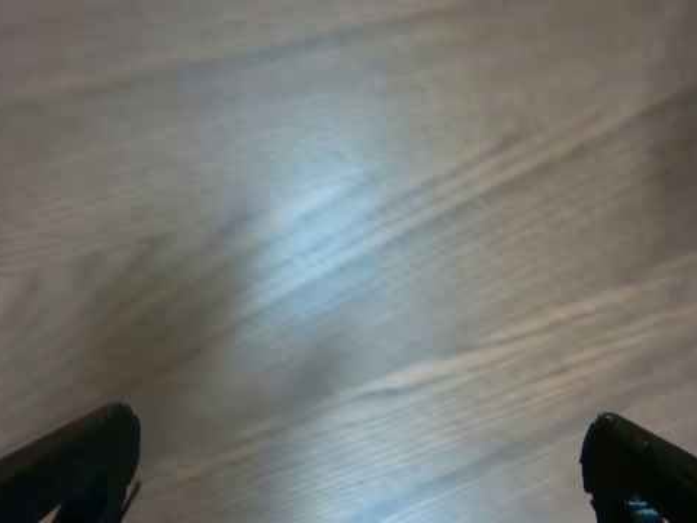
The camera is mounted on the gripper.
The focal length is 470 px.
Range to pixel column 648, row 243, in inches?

13.0

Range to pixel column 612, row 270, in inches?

12.7

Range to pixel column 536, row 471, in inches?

12.1

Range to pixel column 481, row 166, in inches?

12.1

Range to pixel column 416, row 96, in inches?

11.8

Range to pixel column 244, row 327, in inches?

10.8

